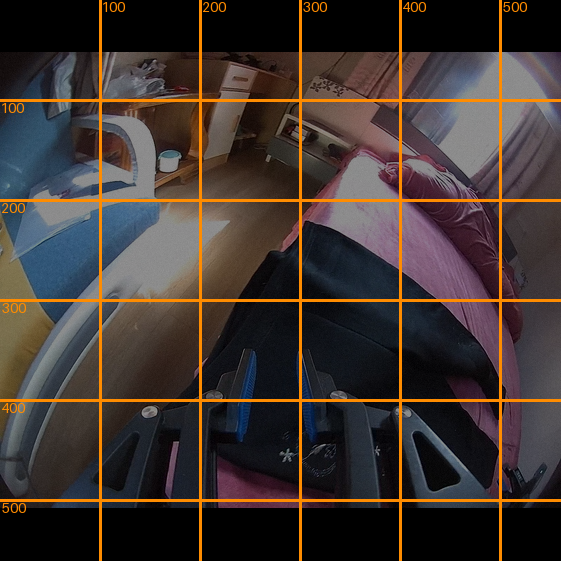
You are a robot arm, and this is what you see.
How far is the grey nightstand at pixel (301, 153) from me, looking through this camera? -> About 125 centimetres.
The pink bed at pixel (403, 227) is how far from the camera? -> Depth: 55 centimetres.
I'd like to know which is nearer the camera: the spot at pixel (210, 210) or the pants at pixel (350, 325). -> The pants at pixel (350, 325) is closest.
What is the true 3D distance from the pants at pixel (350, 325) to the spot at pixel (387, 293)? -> ~12 centimetres
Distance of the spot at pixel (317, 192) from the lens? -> The spot at pixel (317, 192) sits about 141 centimetres away.
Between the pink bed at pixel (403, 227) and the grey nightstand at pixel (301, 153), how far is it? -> About 107 centimetres, straight-line.
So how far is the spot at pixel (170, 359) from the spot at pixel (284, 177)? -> Close to 140 centimetres.
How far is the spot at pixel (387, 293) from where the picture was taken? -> It's roughly 31 centimetres from the lens.
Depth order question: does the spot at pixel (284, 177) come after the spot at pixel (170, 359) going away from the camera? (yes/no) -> yes
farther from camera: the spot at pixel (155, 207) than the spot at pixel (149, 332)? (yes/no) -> no
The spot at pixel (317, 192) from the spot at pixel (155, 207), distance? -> I get 126 centimetres.
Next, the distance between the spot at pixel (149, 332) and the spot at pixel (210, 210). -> About 66 centimetres apart.
